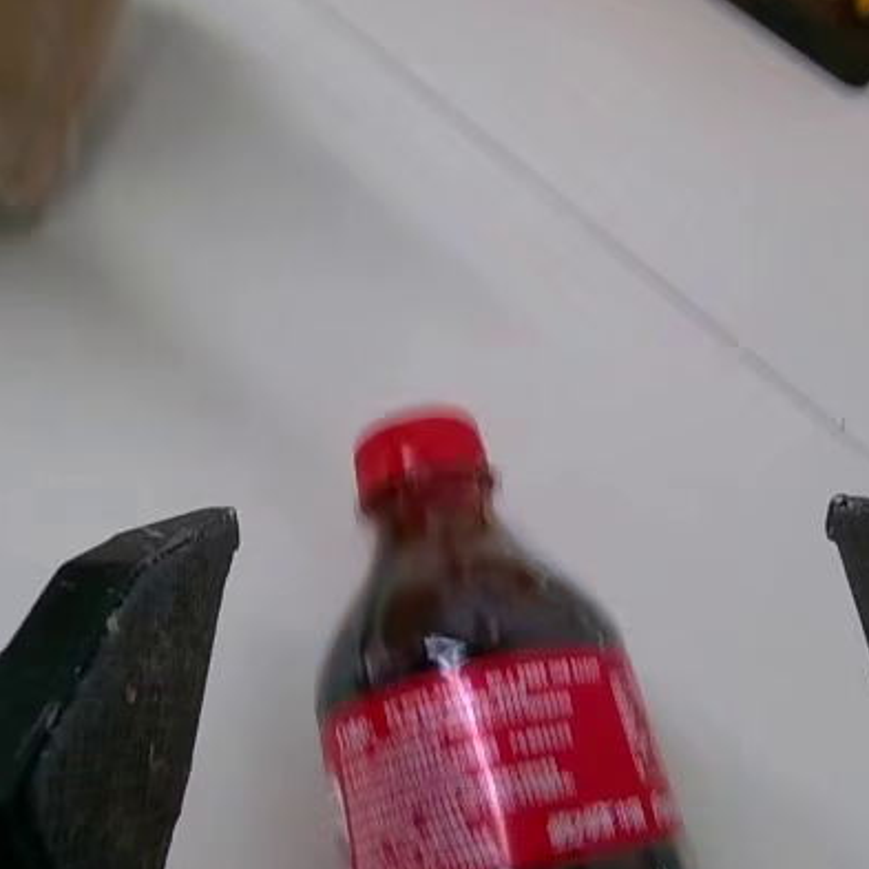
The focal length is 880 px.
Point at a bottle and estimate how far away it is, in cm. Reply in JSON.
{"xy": [507, 812], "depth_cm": 12.3}
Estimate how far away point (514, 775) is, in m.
0.125
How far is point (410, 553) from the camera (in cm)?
15.7
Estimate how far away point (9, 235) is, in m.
0.223
